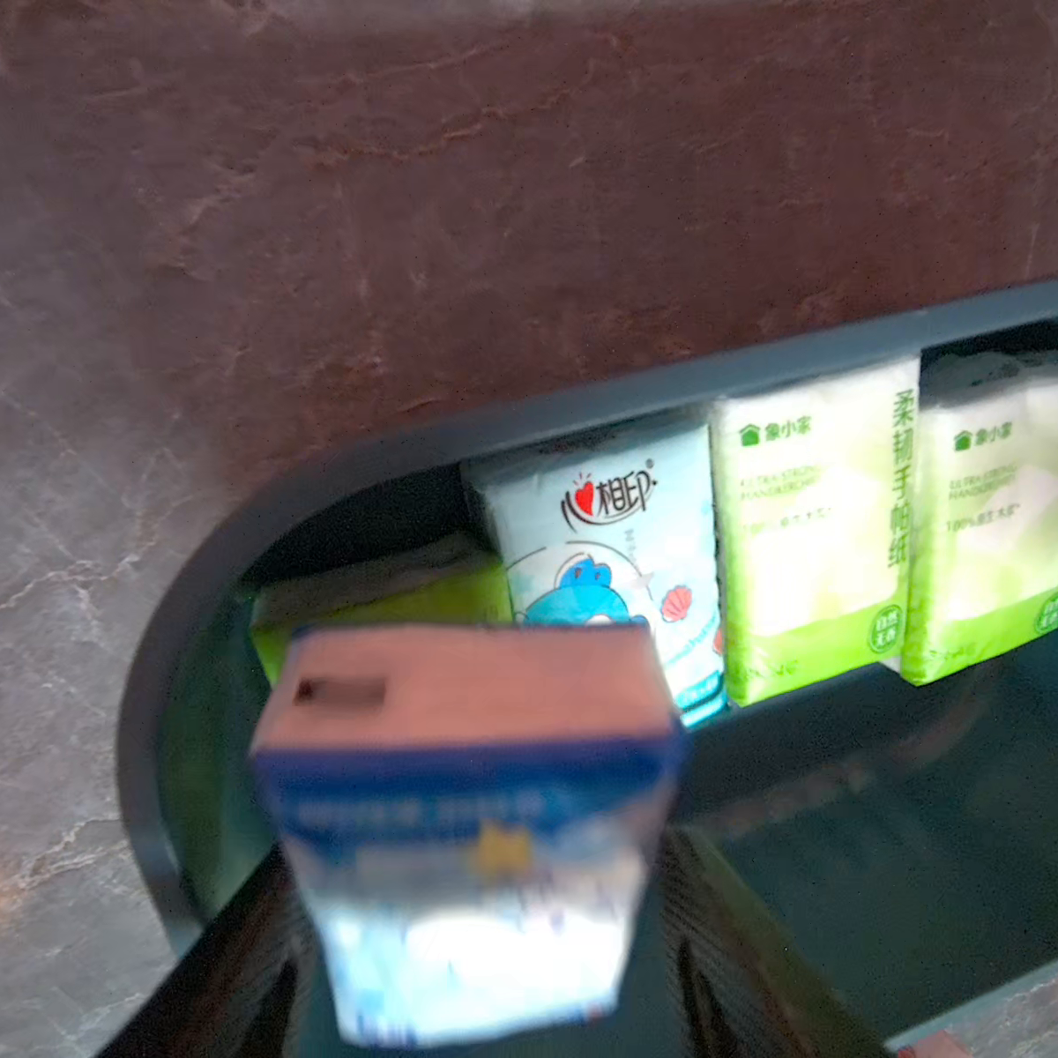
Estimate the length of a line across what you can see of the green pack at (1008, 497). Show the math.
True span ≈ 7.6 cm
Edge pixels: (996, 655), (1019, 354)
Apparent span = √((1019 - 996)² + (655 - 354)²) = 302 px
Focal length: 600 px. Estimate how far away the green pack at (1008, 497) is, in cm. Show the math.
Distance from the camera = focal length · true span / apparent span = 600 · 7.6 / 302 = 15.1 cm
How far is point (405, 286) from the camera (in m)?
0.13
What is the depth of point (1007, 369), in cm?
14.2
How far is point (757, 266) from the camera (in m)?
0.15
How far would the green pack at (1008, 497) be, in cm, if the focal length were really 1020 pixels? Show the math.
Distance from the camera = focal length · true span / apparent span = 1020 · 7.6 / 302 = 25.7 cm
